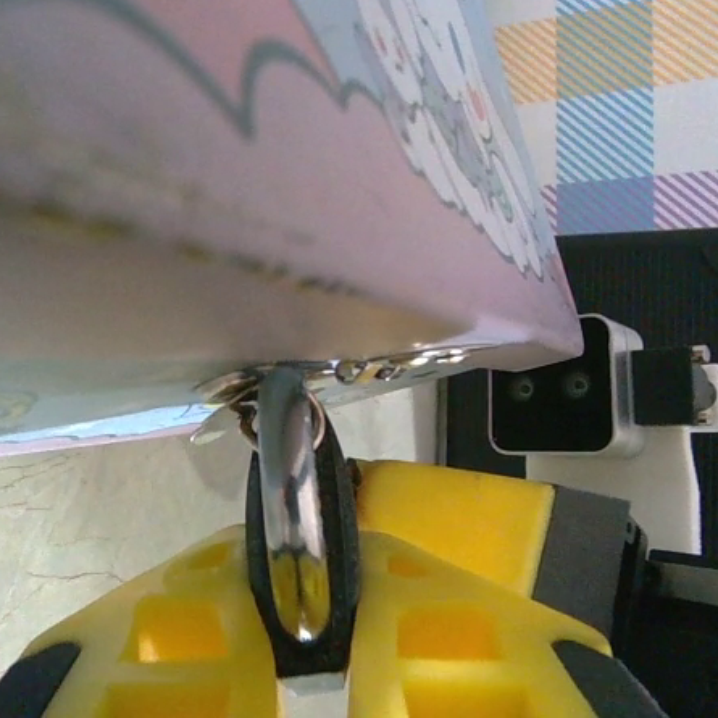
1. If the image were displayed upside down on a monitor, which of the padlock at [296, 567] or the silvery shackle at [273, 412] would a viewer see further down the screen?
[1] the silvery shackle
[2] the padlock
[1] the silvery shackle
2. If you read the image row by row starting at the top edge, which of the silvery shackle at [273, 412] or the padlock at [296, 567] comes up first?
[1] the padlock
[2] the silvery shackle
[2] the silvery shackle
